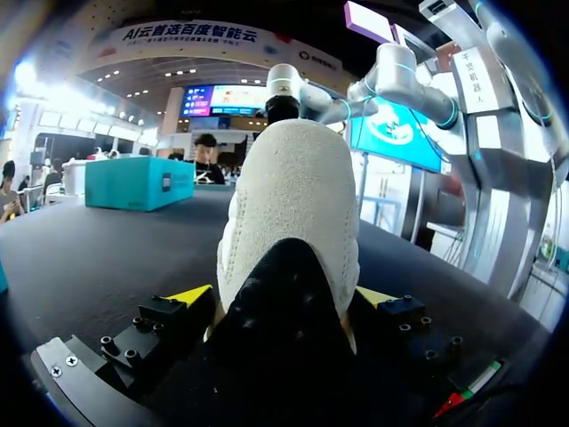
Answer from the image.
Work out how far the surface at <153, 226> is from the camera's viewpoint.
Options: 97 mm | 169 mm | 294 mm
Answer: 294 mm
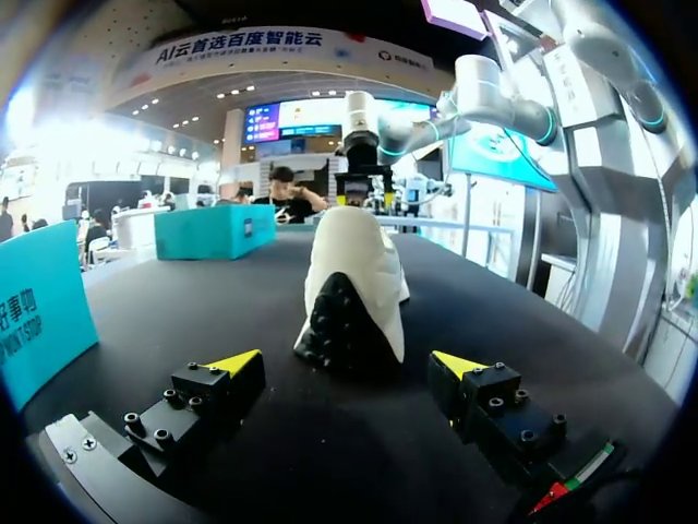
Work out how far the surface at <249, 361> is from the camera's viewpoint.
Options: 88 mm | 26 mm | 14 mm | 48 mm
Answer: 88 mm
